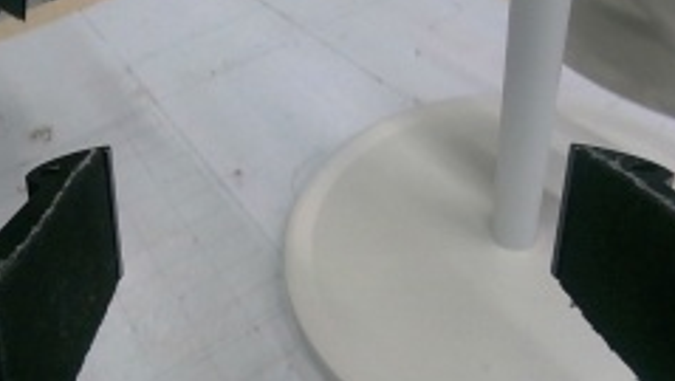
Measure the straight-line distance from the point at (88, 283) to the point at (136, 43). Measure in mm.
436
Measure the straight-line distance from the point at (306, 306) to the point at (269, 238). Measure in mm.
56
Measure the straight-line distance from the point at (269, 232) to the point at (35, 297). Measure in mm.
247
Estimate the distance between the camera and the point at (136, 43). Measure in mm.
479
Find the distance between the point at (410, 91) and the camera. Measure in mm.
388
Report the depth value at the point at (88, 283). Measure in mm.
85
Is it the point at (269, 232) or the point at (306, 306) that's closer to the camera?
point at (306, 306)
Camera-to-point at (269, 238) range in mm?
313
